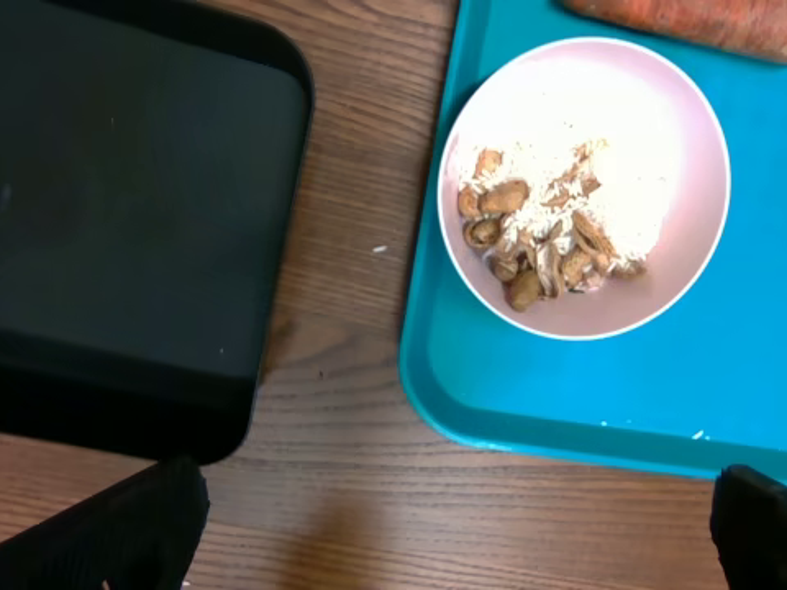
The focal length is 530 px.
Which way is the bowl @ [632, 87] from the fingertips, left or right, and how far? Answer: 71 mm to the right
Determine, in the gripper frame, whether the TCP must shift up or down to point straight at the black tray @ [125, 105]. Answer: up
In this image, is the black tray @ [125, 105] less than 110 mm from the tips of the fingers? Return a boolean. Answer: false
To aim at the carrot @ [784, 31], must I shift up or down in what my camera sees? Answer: up
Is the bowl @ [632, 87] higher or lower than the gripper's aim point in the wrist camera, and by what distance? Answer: 53 mm up
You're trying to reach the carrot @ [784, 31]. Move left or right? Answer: right
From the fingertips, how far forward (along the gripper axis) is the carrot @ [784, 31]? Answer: 184 mm
